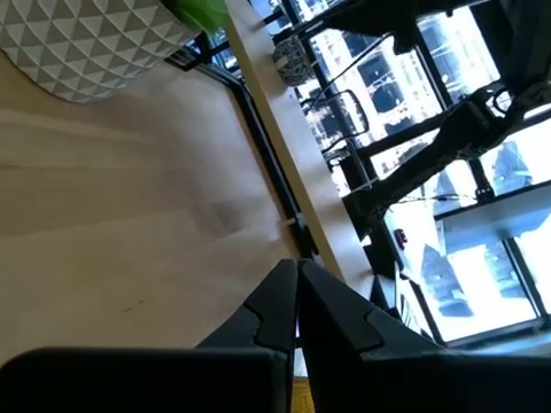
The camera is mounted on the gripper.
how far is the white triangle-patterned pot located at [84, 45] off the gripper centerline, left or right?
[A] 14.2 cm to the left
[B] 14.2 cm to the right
A
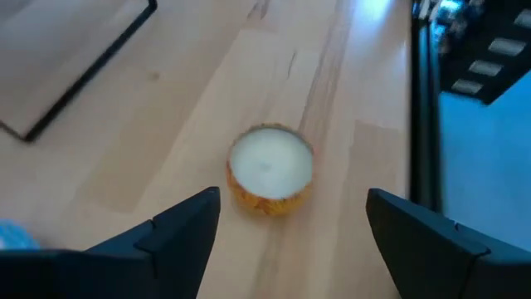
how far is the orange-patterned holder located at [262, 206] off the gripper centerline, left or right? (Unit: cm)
1.4 cm to the left
